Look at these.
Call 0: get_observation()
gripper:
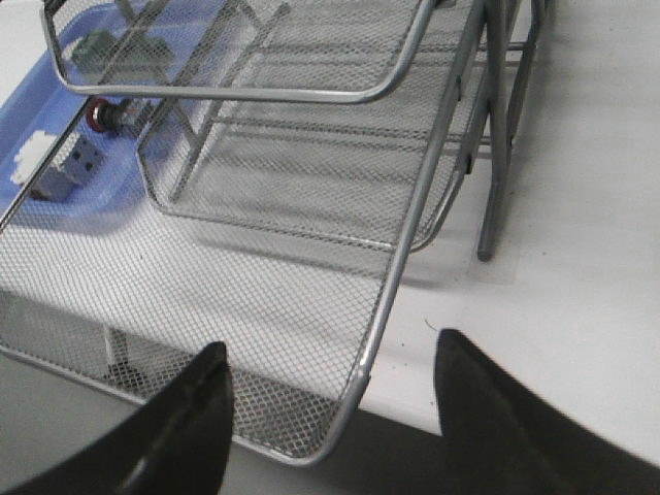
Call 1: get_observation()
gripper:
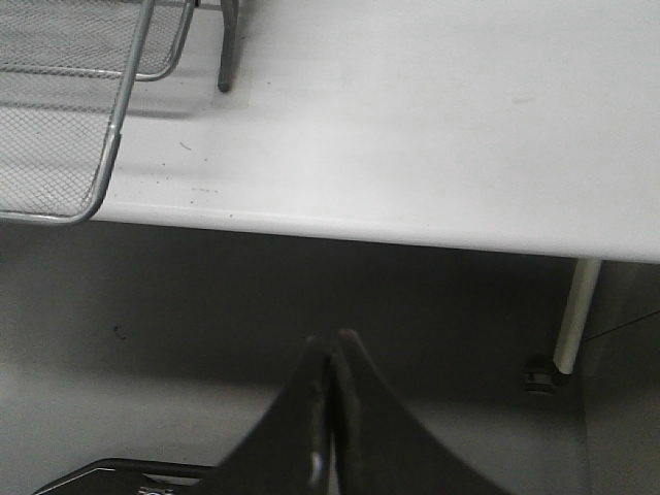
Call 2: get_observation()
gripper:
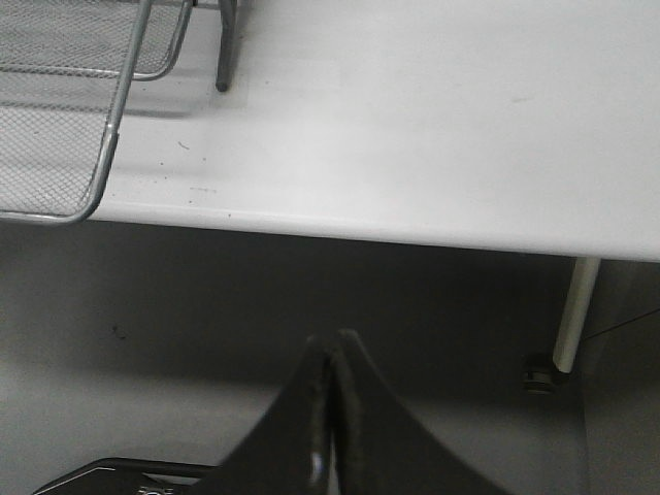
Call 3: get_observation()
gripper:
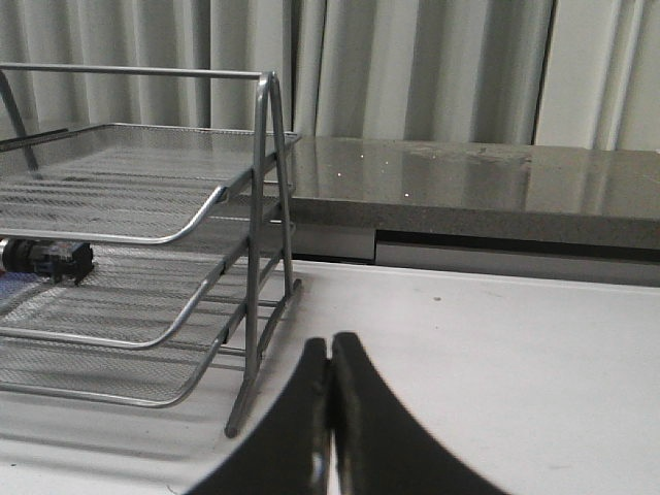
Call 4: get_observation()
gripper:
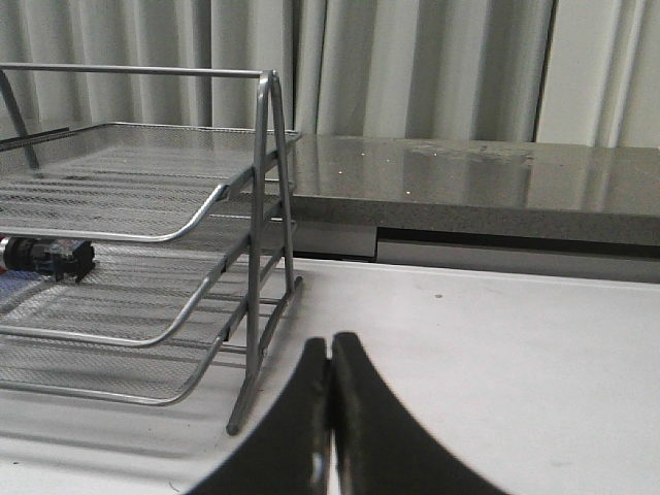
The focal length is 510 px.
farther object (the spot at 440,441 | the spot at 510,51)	spot at 510,51
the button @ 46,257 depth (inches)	15.7
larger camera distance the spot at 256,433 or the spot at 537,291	spot at 537,291
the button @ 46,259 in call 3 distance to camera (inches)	15.7
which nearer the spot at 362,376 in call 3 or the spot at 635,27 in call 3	spot at 362,376 in call 3
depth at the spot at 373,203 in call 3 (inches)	26.6
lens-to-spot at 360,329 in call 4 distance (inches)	21.3
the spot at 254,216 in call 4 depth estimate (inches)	16.5
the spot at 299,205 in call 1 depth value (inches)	15.1
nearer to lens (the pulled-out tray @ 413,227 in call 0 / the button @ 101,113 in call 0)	pulled-out tray
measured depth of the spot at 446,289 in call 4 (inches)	25.1
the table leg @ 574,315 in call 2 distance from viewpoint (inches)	34.0
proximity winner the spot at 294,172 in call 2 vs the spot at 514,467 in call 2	spot at 294,172 in call 2
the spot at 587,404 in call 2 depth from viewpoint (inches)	35.8
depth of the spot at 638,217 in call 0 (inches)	12.7
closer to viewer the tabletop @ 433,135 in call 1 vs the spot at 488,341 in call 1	tabletop @ 433,135 in call 1
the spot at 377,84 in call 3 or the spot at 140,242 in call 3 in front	spot at 140,242 in call 3
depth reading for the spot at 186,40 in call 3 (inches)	53.1
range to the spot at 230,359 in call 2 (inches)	41.2
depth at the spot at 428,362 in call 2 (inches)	40.5
